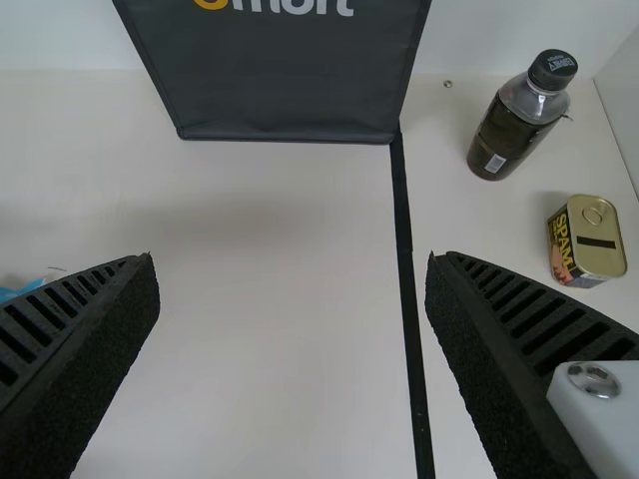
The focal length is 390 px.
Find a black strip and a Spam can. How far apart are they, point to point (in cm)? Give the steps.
Black strip: at (422, 441), depth ≈ 38.6 cm
Spam can: at (584, 234), depth ≈ 43.5 cm
Offset in the image plane ≈ 28.4 cm
Depth offset = 43.5 - 38.6 = 4.9 cm
Straight-line distance = sqrt(offset in the image plane^2 + depth offset^2) = sqrt(28.4^2 + 4.9^2) = 28.8 cm
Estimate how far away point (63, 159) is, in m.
0.522
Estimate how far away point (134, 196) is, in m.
0.500
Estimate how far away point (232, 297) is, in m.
0.446
